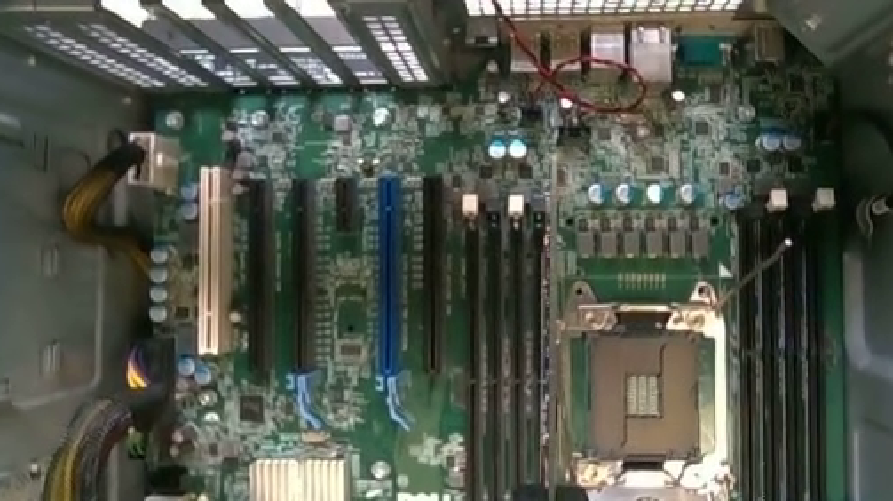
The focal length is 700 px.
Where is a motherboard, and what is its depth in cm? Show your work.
Position in the image: (434, 301)
Edge pixels: (179, 356), (840, 309)
Size in pixels = sqrt((840 - 179)**2 + (356 - 309)**2) = 663 px
Real size ~ 30.8 cm
Distance = focal length * real size / size in pixels = 700 * 30.8 / 663 = 32.5 cm
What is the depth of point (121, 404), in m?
0.261
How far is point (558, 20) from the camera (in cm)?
29.6
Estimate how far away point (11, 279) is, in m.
0.253
